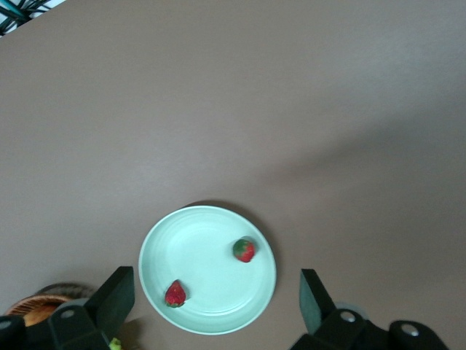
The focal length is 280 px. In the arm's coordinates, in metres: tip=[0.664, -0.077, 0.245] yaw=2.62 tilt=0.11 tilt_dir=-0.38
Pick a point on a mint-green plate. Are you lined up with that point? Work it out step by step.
Mint-green plate: at (186, 248)
Where the gripper would land: (246, 203)
Offset right in the image ≈ -0.090 m
Offset up in the image ≈ -0.067 m
Image right, in the arm's axes = (cos(yaw), sin(yaw)) = (cos(2.62), sin(2.62)) = (-0.867, 0.498)
Image up, in the arm's axes = (-sin(yaw), cos(yaw)) = (-0.498, -0.867)
Move = offset right · image right + offset up · image up = -0.090 · (-0.867, 0.498) + (-0.067) · (-0.498, -0.867) = (0.111, 0.013) m
Goal = tip + move = (0.664, -0.077) + (0.111, 0.013) = (0.775, -0.064) m
Distance to move = √(0.111² + 0.013²) = 0.112 m
Lined up (within 0.02 m)? 0.112 ≥ 0.02, so no
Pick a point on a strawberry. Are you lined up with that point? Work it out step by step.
Strawberry: at (175, 295)
Where the gripper would land: (246, 203)
Offset right in the image ≈ -0.104 m
Offset up in the image ≈ -0.134 m
Image right, in the arm's axes = (cos(yaw), sin(yaw)) = (cos(2.62), sin(2.62)) = (-0.867, 0.498)
Image up, in the arm's axes = (-sin(yaw), cos(yaw)) = (-0.498, -0.867)
Move = offset right · image right + offset up · image up = -0.104 · (-0.867, 0.498) + (-0.134) · (-0.498, -0.867) = (0.157, 0.064) m
Goal = tip + move = (0.664, -0.077) + (0.157, 0.064) = (0.821, -0.013) m
Distance to move = √(0.157² + 0.064²) = 0.170 m
Lined up (within 0.02 m)? 0.170 ≥ 0.02, so no
